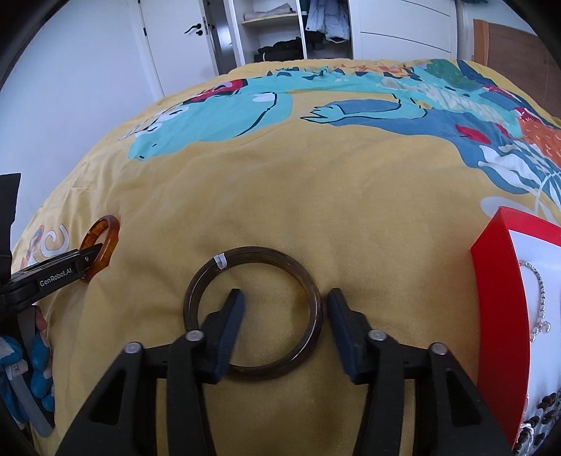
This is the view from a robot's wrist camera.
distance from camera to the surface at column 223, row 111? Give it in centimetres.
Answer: 31.3 centimetres.
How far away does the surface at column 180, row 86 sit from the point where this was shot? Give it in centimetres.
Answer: 139.8 centimetres.
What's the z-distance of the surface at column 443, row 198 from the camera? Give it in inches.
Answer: 4.8 inches.
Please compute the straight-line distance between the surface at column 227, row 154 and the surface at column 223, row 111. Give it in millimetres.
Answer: 187 millimetres.
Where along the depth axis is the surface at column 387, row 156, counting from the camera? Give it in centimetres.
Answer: 15.9 centimetres.
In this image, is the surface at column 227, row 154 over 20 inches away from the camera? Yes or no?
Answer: No.
